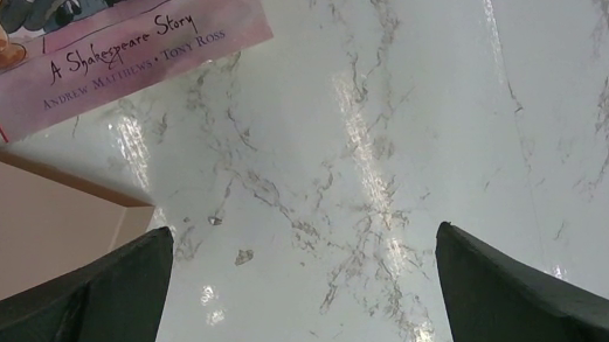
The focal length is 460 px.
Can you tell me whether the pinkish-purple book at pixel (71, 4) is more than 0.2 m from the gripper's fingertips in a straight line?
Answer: No
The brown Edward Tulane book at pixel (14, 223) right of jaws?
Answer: No
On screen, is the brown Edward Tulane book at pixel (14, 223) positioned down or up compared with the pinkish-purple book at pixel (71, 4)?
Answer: Down
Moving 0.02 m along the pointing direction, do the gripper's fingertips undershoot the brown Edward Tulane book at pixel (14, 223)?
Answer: Yes
